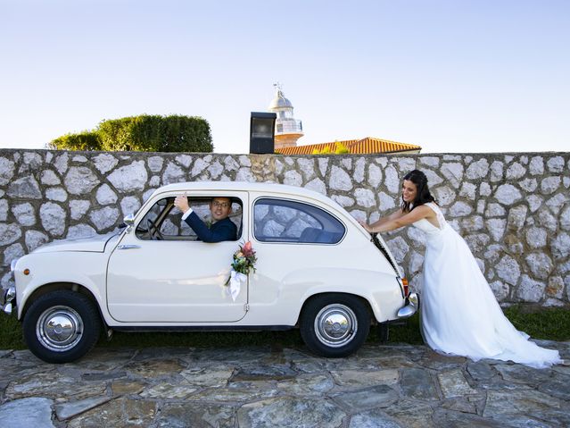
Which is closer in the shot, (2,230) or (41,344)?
(41,344)

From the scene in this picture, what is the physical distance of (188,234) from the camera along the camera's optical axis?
626cm

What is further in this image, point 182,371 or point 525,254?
point 525,254

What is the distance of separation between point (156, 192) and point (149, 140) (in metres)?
7.83

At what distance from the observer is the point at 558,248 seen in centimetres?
810

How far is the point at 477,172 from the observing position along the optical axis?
8.19 metres

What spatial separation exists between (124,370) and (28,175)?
3763 millimetres

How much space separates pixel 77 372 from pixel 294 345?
2252 mm

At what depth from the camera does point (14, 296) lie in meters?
5.54

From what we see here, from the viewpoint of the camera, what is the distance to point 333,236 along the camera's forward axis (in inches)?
224

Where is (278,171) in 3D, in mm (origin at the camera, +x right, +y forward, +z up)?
(-88, 8171, 608)

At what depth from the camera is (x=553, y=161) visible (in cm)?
816

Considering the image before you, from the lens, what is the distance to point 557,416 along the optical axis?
432 centimetres

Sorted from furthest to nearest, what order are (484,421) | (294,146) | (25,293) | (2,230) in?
1. (294,146)
2. (2,230)
3. (25,293)
4. (484,421)

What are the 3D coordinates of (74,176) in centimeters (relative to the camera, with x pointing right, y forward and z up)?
(-289, 790, 51)

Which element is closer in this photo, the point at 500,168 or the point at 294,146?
the point at 500,168

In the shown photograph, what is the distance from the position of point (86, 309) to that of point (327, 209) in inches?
97.3

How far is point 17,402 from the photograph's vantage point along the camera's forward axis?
4.53 metres

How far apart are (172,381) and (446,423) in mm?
2357

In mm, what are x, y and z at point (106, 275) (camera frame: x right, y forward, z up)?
(-1665, 5373, -574)

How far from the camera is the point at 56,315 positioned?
211 inches

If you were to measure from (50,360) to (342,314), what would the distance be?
2799 mm

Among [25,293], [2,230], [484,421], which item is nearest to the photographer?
[484,421]
